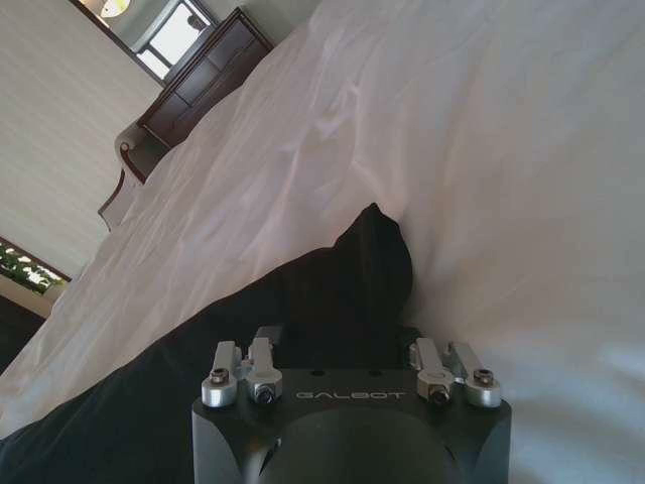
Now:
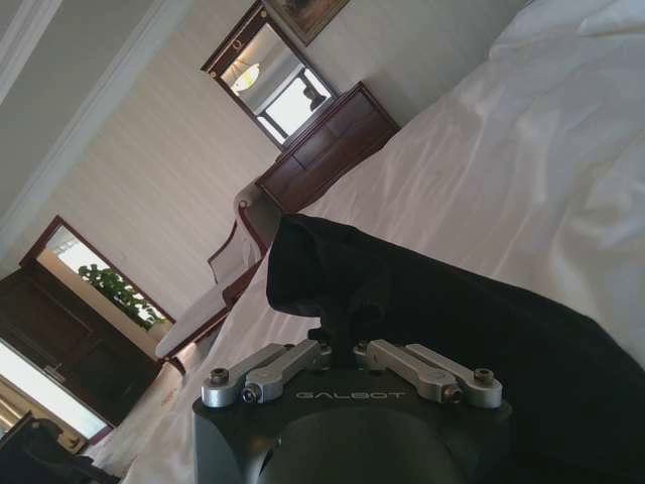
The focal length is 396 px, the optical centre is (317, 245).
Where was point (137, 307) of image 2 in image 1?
[25, 270]
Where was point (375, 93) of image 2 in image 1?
[254, 20]
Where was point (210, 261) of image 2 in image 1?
[100, 212]
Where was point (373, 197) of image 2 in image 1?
[224, 123]
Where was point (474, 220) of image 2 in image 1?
[270, 130]
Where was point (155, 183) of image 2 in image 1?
[19, 128]
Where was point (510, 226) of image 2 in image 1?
[288, 131]
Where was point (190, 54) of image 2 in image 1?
out of view
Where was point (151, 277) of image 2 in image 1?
[34, 236]
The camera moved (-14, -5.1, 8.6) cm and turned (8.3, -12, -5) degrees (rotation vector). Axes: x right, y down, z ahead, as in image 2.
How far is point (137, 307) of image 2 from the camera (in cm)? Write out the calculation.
Match in image 1: (25, 270)
Lens distortion: small
With the camera's turn undone = (25, 270) rotated by (-8.3, 12, 5) degrees = (131, 302)
Parallax in x = 131 - 137 = -6 px, too small to triangulate
Estimated depth ≈ 512.4 cm
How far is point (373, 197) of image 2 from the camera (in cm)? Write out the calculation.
Match in image 1: (224, 123)
Lens distortion: small
With the camera's turn undone = (224, 123) rotated by (-8.3, 12, 5) degrees = (318, 182)
Parallax in x = 318 - 373 = -55 px
Pixels from centre = 318 - 317 = 1 px
Depth = (focal length * move right - pixels from centre * move ahead) / parallax = (396 * (-14) - 1 * 8.6) / (-55) = (-5544 - 8.6) / (-55) = -5552.6 / (-55) = 101.0 cm
